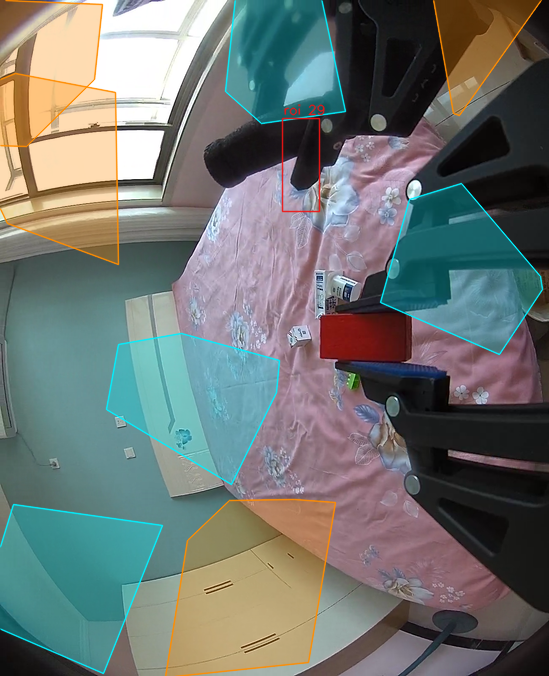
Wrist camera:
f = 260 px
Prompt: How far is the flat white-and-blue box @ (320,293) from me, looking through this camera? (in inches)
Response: 23.6

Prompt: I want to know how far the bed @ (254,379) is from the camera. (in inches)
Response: 42.2

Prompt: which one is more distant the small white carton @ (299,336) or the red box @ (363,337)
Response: small white carton

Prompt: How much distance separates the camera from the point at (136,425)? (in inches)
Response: 71.7

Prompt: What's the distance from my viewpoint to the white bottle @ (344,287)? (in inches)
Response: 21.0

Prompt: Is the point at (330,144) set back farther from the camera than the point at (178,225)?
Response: no

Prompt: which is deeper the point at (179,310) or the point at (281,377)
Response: point at (179,310)

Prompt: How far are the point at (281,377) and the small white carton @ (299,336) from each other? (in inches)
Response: 9.2

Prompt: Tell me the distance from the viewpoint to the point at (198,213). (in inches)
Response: 76.3

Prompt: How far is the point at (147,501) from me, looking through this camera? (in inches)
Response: 66.1

